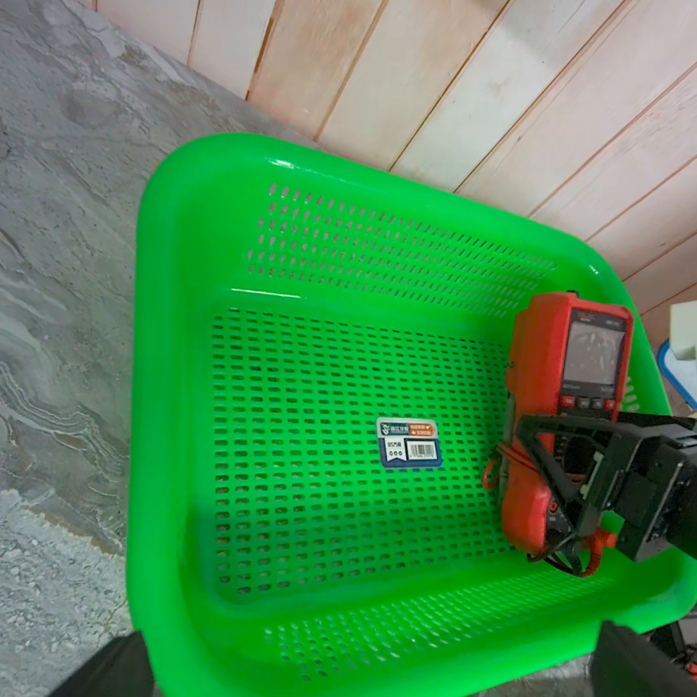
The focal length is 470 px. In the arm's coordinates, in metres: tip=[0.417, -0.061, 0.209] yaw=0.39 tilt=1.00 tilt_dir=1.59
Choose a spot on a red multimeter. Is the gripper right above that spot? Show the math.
Red multimeter: at (577, 365)
Where the gripper would land: (194, 628)
Offset right in the image ≈ 0.208 m
Offset up in the image ≈ 0.147 m
Image right, in the arm's axes = (cos(yaw), sin(yaw)) = (cos(0.39), sin(0.39)) = (0.925, 0.380)
Image up, in the arm's axes = (-sin(yaw), cos(yaw)) = (-0.380, 0.925)
Move = offset right × image right + offset up × image up = 0.208 × (0.925, 0.380) + 0.147 × (-0.380, 0.925) = (0.137, 0.215) m
Goal = tip + move = (0.417, -0.061) + (0.137, 0.215) = (0.554, 0.154) m
Length of the move = √(0.137² + 0.215²) = 0.255 m
Lined up (within 0.02 m)? 0.255 ≥ 0.02, so no
